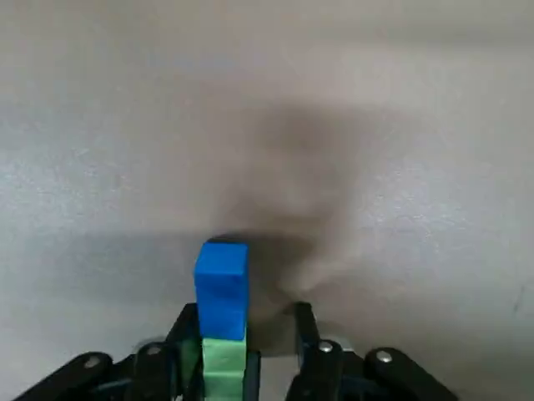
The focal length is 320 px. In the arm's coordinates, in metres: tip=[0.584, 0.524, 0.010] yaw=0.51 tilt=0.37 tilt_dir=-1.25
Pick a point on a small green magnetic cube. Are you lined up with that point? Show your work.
Small green magnetic cube: pixel (225, 355)
Going straight down, the gripper lands at: (250, 315)
Gap right in the image: about -0.006 m
Gap up in the image: about 0.008 m (as if seen from straight overhead; perspective puts the point's pixel below the landing spot)
Image right, in the arm's axes = (cos(yaw), sin(yaw)) = (cos(0.51), sin(0.51)) = (0.873, 0.488)
Image up, in the arm's axes = (-sin(yaw), cos(yaw)) = (-0.488, 0.873)
Move = gap right * image right + gap up * image up = -0.006 * (0.873, 0.488) + 0.008 * (-0.488, 0.873) = (-0.009, 0.004) m
Target = tip + move = (0.584, 0.524) + (-0.009, 0.004) = (0.575, 0.528) m
Distance to move = sqrt((-0.009)^2 + 0.004^2) = 0.010 m
Lined up (within 0.02 m)? 0.010 < 0.02, so yes
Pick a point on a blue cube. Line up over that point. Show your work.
Blue cube: pixel (221, 275)
Going straight down, the gripper lands at: (250, 315)
Gap right in the image: about -0.006 m
Gap up in the image: about 0.045 m
Image right, in the arm's axes = (cos(yaw), sin(yaw)) = (cos(0.51), sin(0.51)) = (0.873, 0.488)
Image up, in the arm's axes = (-sin(yaw), cos(yaw)) = (-0.488, 0.873)
Move = gap right * image right + gap up * image up = -0.006 * (0.873, 0.488) + 0.045 * (-0.488, 0.873) = (-0.027, 0.036) m
Target = tip + move = (0.584, 0.524) + (-0.027, 0.036) = (0.557, 0.560) m
Distance to move = sqrt((-0.027)^2 + 0.036^2) = 0.045 m
Lined up before the move (within 0.02 m)? 0.045 >= 0.02, so no
